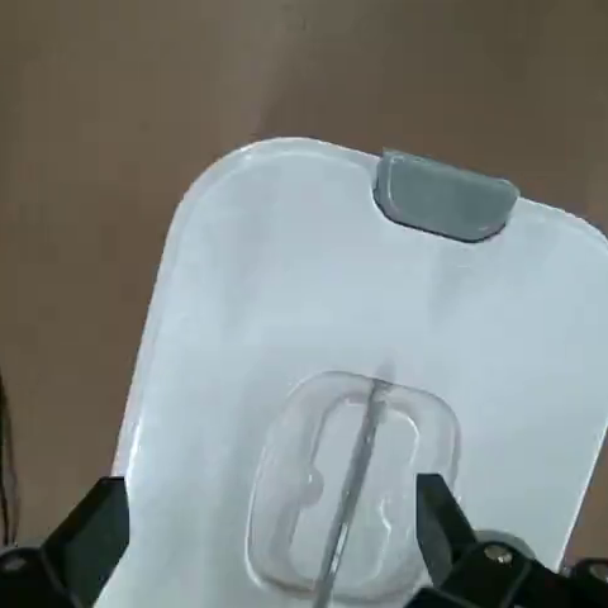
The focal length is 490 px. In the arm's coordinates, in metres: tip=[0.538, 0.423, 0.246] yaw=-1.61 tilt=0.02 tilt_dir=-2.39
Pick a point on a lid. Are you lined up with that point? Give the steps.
Lid: pixel (333, 342)
Spot straight below the gripper: (283, 395)
Gap right in the image ≈ 0.024 m
Gap up in the image ≈ 0.026 m
Image right, in the arm's axes = (cos(yaw), sin(yaw)) = (cos(-1.61), sin(-1.61)) = (-0.039, -0.999)
Image up, in the arm's axes = (-sin(yaw), cos(yaw)) = (0.999, -0.039)
Move = gap right · image right + gap up · image up = 0.024 · (-0.039, -0.999) + 0.026 · (0.999, -0.039) = (0.025, -0.025) m
New position = tip + move = (0.538, 0.423) + (0.025, -0.025) = (0.563, 0.398) m
Length of the move = √(0.025² + (-0.025)²) = 0.035 m
Lined up (within 0.02 m)? 0.035 ≥ 0.02, so no
